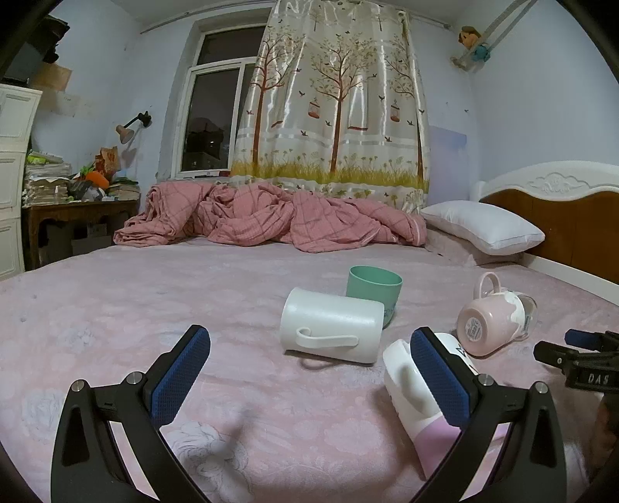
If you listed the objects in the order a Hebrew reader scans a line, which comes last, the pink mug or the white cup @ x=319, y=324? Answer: The white cup
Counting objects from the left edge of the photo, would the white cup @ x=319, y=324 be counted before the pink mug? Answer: Yes
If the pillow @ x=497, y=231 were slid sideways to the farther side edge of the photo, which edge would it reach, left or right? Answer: Left
